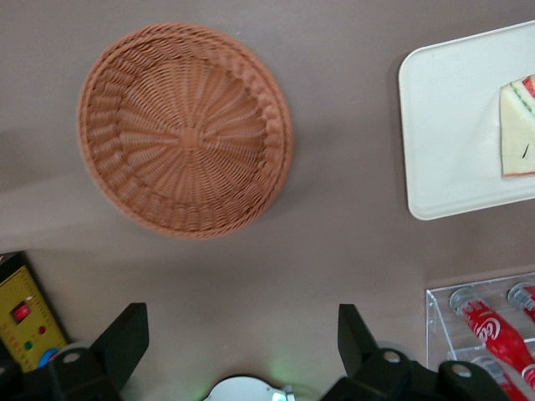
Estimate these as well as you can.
Would you mind estimating how wide the basket is, in inches? Return JSON.
=> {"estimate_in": 11.3}
Checking: how far is the basket from my camera right now, in inches? Return JSON.
=> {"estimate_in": 18.7}
How much distance separates the camera from the tray near (452, 79), in inches? Return JSON.
=> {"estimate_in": 18.3}
